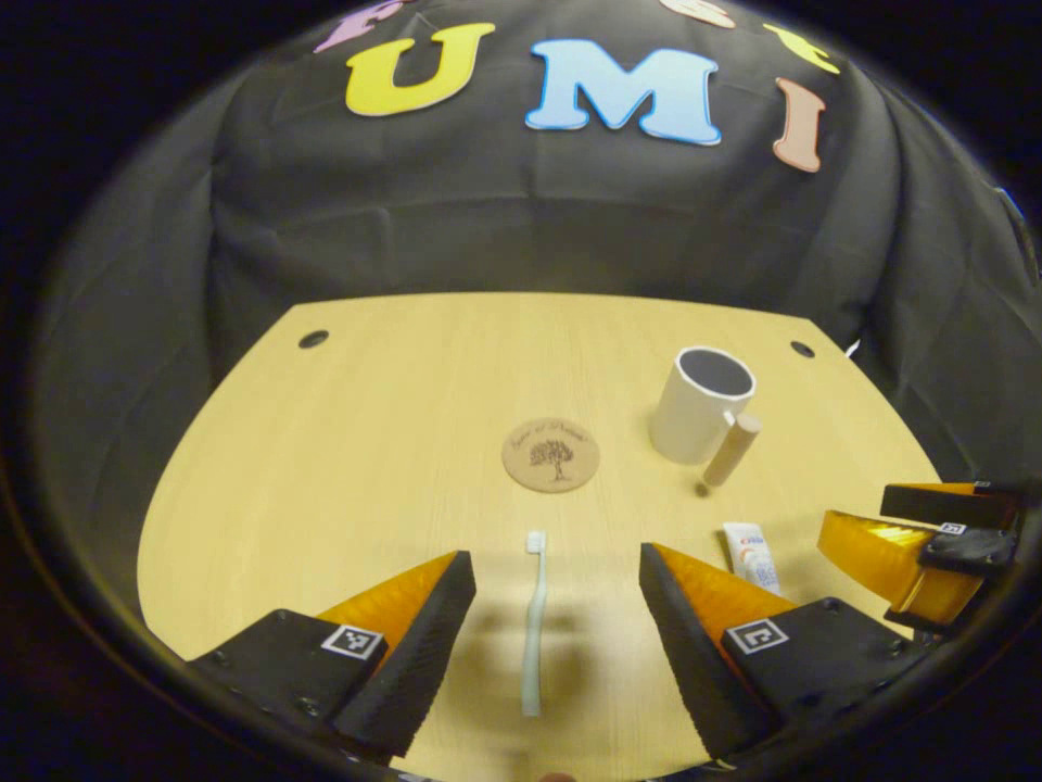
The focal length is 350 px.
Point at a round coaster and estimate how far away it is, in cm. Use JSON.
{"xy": [547, 449], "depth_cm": 34.5}
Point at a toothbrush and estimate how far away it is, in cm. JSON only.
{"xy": [533, 535], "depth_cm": 26.8}
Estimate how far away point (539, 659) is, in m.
0.186
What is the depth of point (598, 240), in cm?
57.7
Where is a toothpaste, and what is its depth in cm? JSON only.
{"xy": [754, 568], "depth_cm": 22.8}
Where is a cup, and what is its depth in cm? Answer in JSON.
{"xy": [701, 394], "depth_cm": 28.1}
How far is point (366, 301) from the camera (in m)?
0.573
